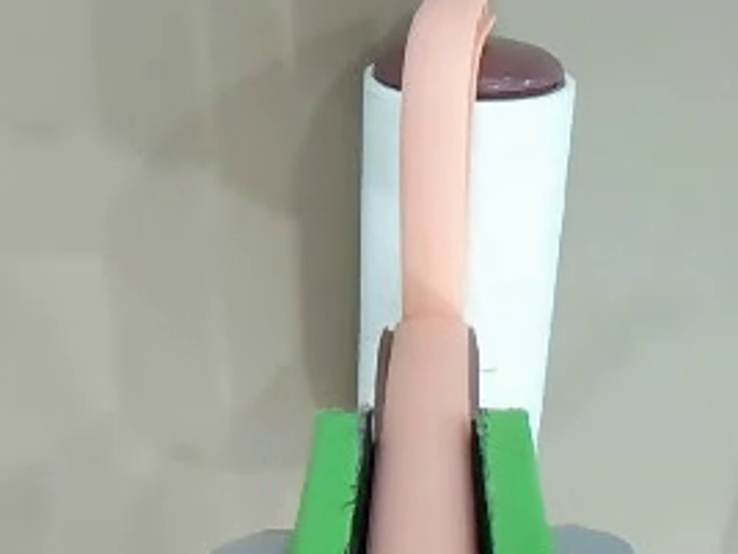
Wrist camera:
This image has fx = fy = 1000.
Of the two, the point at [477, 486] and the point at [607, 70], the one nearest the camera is the point at [477, 486].
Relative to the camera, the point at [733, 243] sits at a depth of 12.6 inches.
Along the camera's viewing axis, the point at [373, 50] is 8.6 inches out.
